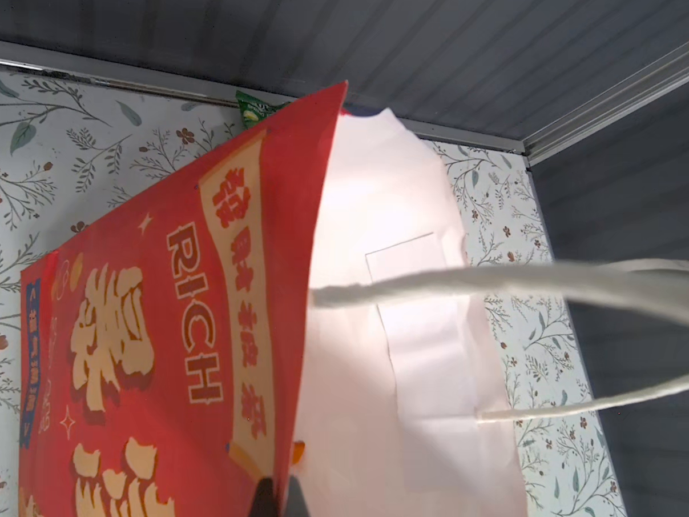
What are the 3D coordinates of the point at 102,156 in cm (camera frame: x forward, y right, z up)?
(33.6, -23.2, 9.2)

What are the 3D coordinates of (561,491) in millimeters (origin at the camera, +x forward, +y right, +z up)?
(569, 287, -298)

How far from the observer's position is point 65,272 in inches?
6.55

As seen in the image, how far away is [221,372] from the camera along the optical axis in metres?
0.090

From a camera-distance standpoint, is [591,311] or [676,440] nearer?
[676,440]

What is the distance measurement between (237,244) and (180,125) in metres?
0.359

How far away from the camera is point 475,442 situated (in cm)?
22.6

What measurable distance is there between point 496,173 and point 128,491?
2.277 ft

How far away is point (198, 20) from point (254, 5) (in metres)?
0.057

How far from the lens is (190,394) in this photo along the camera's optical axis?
9.6 centimetres

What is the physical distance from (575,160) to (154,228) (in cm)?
82.0

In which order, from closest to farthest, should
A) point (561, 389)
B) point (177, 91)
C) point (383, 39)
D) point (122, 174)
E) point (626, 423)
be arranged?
point (122, 174)
point (177, 91)
point (383, 39)
point (561, 389)
point (626, 423)

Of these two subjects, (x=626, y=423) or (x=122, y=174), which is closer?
(x=122, y=174)

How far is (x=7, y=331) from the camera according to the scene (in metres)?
0.257

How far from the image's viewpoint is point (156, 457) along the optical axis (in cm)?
10.0

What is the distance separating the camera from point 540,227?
0.727 m

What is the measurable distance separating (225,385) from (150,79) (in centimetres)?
40.3

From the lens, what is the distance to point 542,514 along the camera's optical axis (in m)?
0.536

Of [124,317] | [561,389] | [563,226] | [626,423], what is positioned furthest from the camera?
[563,226]

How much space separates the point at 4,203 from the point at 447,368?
35.9 cm

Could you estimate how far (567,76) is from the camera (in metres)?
0.646

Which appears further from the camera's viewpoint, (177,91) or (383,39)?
(383,39)

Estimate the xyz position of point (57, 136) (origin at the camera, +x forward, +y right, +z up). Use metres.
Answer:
(0.317, -0.264, 0.106)
